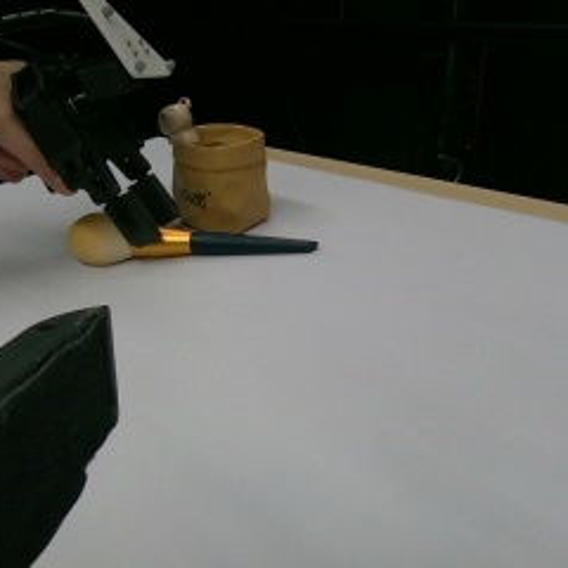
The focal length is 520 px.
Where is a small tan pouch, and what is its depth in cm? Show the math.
Position in the image: (218, 171)
Edges: (173, 177), (266, 177)
Apparent size = 266 - 173 = 93 px
True size ~ 7.6 cm
Depth = focal length * true size / apparent size = 520 * 7.6 / 93 = 42.5 cm
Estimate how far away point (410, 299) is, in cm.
34.0
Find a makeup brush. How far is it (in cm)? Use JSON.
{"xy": [100, 247], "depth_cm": 38.8}
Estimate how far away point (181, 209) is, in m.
0.44
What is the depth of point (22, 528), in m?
0.06
